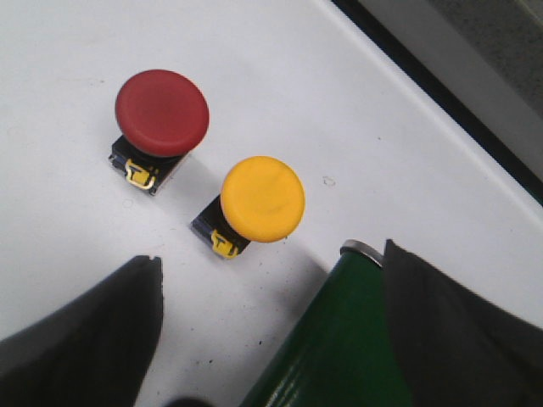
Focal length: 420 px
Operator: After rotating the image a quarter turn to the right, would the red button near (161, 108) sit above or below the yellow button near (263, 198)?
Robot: above
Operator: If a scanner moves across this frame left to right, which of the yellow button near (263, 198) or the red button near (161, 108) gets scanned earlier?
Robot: the red button
